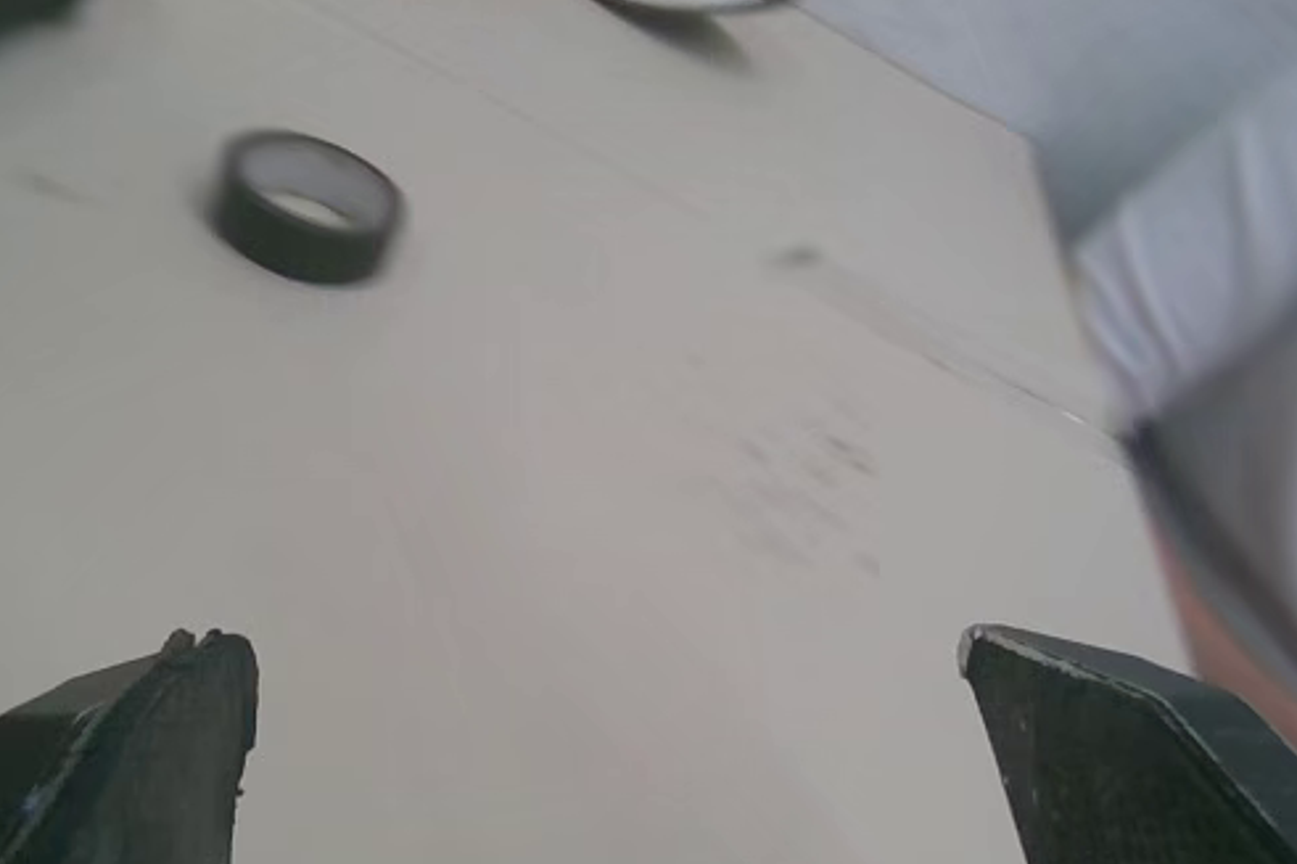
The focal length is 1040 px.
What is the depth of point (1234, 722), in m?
0.069
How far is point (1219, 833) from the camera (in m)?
0.064
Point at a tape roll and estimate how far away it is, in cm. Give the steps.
Position in the image: (305, 204)
Endpoints: (220, 180), (393, 238)
Size in pixels = sqrt((393 - 220)^2 + (238 - 180)^2) = 182 px
True size ≈ 4.7 cm
Distance from the camera = focal length * true size / size in pixels = 1040 * 4.7 / 182 = 26.9 cm
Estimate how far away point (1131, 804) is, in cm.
7.3
